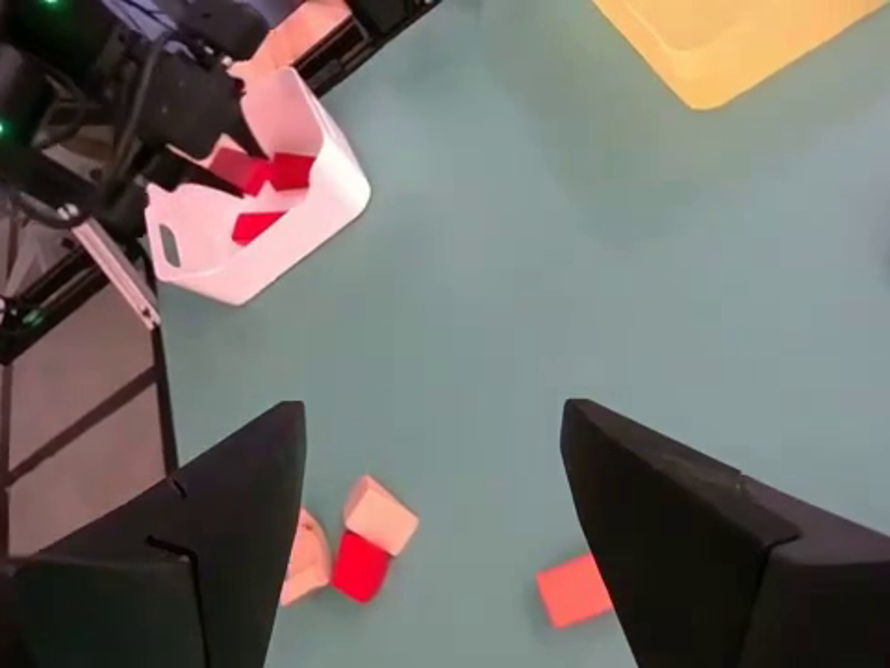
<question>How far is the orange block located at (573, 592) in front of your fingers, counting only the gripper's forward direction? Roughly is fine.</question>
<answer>16 cm</answer>
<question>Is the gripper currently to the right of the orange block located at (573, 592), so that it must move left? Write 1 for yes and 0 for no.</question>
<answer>0</answer>
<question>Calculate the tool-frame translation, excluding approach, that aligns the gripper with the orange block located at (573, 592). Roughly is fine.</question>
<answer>9 cm right and 20 cm down</answer>
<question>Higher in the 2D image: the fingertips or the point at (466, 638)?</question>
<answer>the fingertips</answer>
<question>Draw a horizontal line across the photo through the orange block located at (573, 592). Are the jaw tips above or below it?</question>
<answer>above</answer>
